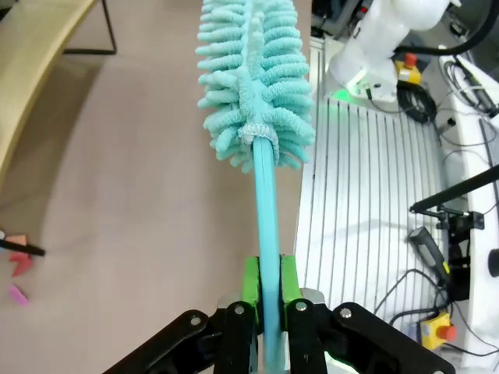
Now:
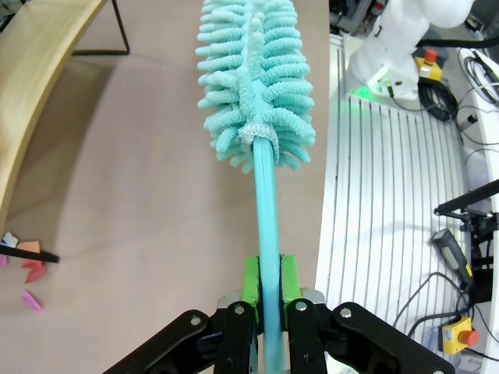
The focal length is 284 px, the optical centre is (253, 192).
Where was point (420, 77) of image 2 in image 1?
[399, 80]
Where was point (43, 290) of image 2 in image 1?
[29, 283]
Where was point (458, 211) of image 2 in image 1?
[434, 209]
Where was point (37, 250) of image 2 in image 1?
[24, 243]
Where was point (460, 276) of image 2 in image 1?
[437, 273]
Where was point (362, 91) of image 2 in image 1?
[341, 93]
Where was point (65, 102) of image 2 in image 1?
[52, 100]
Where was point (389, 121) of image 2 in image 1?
[367, 122]
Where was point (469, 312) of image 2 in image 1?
[448, 309]
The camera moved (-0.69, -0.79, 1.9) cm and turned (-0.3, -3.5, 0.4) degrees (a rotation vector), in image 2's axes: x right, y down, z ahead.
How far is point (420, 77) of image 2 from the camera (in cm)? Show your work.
In image 1: (399, 80)
Lens distortion: too large to triangulate
Depth by eye ~ 69.7 cm
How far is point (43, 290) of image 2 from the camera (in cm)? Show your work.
In image 1: (29, 283)
Lens distortion: too large to triangulate
Depth by eye ~ 34.0 cm
